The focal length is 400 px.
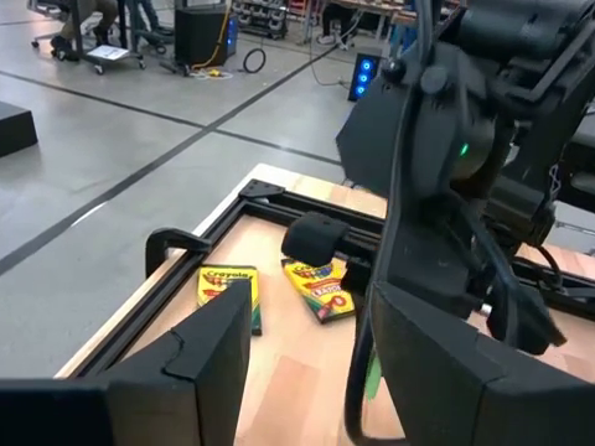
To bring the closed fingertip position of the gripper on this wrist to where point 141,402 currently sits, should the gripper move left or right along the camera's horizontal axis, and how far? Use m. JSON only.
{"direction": "left", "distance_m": 0.020}

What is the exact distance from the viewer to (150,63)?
4114 mm

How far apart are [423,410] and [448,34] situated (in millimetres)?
241

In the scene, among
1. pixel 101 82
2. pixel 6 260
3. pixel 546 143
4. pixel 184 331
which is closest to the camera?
pixel 184 331

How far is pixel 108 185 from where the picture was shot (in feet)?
7.128

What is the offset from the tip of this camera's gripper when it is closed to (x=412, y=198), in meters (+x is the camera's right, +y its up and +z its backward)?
(0.052, 0.032, -0.092)

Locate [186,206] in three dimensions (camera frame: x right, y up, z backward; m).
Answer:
(-0.599, 0.090, -2.136)

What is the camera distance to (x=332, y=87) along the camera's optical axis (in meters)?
4.399

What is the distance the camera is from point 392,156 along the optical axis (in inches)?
7.86

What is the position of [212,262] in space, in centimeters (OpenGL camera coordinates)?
(-11.1, -5.1, -51.7)

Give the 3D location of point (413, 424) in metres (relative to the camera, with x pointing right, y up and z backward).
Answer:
(0.023, -0.041, -0.082)

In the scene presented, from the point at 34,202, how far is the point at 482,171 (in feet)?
7.265

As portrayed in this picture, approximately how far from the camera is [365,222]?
0.631 m

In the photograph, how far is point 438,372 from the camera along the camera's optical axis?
7.2cm

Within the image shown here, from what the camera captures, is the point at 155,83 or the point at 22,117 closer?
the point at 22,117

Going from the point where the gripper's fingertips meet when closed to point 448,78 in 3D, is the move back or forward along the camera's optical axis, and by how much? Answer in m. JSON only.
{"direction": "forward", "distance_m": 0.076}

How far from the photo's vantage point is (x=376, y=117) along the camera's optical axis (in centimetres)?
20.4

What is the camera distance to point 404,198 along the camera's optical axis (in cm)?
20.0

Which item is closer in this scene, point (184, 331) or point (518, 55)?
point (184, 331)

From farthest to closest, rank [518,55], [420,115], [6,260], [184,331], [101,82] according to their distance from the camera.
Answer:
[101,82] > [6,260] > [518,55] > [420,115] > [184,331]

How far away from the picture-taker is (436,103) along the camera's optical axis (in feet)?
0.622

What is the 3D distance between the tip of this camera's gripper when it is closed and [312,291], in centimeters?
38.6

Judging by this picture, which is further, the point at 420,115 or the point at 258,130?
the point at 258,130

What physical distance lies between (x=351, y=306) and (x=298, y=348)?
0.089 metres

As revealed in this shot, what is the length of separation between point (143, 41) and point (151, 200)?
9.516 ft

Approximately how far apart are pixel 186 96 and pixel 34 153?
1509 millimetres

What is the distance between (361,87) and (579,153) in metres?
3.395
